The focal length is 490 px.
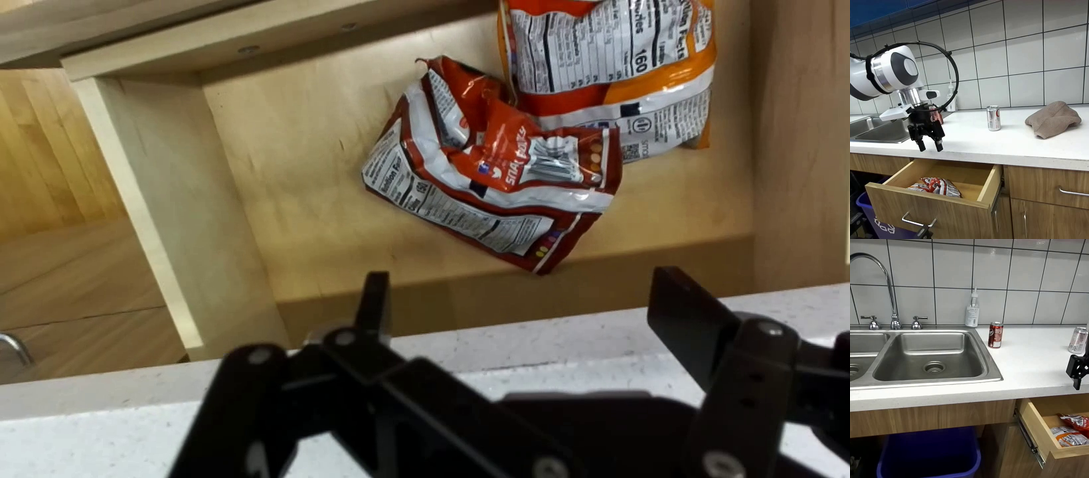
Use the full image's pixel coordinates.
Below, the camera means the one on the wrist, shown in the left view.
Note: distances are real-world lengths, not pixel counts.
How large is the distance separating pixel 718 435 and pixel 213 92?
34.7 centimetres

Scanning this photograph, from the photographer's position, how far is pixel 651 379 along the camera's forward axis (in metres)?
0.187

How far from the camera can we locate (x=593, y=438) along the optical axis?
8.7 cm

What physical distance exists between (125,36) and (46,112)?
3.880 ft

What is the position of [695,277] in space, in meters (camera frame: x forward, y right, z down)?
(0.330, 0.182, 0.026)

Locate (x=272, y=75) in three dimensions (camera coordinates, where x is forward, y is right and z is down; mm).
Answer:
(325, -104, -110)

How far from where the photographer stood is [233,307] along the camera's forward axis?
32.4 cm

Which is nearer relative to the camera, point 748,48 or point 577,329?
point 577,329

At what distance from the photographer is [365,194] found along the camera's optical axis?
34.5 centimetres

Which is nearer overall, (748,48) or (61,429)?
(61,429)

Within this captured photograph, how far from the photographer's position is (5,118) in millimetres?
1157

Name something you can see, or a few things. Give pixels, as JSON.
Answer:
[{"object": "crumpled red-brown bag", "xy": [464, 193]}]

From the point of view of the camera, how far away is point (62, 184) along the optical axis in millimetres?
1187

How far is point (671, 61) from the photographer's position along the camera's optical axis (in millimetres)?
243

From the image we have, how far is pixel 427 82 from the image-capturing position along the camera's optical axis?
29.5 cm

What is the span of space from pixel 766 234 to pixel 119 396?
1.222 feet

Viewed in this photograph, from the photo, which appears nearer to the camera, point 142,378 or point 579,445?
point 579,445
